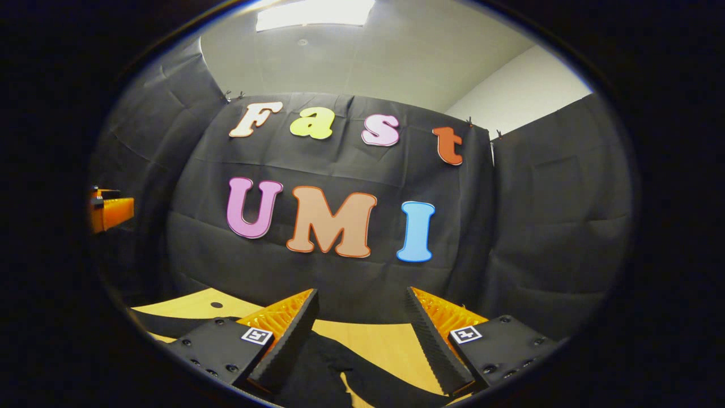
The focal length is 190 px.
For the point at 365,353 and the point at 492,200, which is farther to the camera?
the point at 492,200

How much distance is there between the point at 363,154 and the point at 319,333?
0.614 meters

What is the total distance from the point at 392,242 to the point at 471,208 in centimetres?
32.4

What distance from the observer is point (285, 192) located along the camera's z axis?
49.2cm

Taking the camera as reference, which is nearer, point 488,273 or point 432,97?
point 488,273

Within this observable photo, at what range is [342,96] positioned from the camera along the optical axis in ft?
1.650

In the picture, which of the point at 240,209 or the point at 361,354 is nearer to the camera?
the point at 361,354

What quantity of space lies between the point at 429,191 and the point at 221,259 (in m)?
0.727

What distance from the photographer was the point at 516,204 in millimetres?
517

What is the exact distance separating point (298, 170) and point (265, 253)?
0.963ft

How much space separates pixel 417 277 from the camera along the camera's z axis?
56.6 centimetres

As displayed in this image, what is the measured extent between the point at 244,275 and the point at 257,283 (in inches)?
2.16

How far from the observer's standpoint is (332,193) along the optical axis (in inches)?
20.06

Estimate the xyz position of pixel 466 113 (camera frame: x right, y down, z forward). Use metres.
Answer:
(0.619, -0.706, 0.762)

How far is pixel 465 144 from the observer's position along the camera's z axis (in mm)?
560

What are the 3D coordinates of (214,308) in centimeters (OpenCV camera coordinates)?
(-44.9, 30.8, 38.4)

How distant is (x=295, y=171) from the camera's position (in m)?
0.492

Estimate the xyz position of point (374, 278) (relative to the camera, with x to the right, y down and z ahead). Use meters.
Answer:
(0.050, 0.195, 0.544)

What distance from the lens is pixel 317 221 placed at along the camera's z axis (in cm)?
51.0

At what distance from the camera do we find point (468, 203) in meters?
0.568

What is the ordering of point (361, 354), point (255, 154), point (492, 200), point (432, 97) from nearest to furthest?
point (361, 354)
point (255, 154)
point (492, 200)
point (432, 97)

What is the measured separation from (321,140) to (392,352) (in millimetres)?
706

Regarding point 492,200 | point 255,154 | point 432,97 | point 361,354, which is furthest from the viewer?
point 432,97
